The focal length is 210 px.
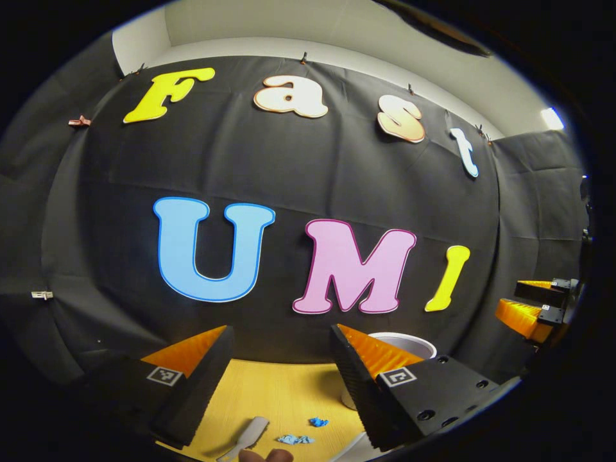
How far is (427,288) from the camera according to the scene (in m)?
0.576

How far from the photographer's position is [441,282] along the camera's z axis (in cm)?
58.5

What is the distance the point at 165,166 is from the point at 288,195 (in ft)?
1.076

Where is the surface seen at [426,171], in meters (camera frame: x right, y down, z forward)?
(0.392, -0.218, 0.567)

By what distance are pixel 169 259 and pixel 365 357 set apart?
1.600 ft

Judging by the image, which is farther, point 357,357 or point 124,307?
point 124,307

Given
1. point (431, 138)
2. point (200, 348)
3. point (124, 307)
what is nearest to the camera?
point (200, 348)

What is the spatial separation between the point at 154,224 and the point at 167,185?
115 millimetres

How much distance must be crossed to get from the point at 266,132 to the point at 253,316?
1.783ft

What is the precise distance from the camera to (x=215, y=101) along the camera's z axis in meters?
0.424

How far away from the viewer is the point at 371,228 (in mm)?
523

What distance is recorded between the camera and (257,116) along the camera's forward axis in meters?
0.452

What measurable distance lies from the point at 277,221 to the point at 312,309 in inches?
10.83

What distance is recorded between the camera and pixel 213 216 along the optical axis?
0.438m

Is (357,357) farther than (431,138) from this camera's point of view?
No

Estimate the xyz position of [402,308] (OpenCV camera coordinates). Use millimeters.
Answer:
(310, 276, 565)

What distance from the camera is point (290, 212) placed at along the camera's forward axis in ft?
1.569

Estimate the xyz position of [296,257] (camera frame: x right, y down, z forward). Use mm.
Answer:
(-28, 73, 489)

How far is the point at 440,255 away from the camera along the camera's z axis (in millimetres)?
577

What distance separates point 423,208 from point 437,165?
0.198 meters

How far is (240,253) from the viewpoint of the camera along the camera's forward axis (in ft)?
1.482

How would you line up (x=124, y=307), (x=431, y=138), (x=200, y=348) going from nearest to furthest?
1. (x=200, y=348)
2. (x=124, y=307)
3. (x=431, y=138)

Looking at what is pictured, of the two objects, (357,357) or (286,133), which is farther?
(286,133)
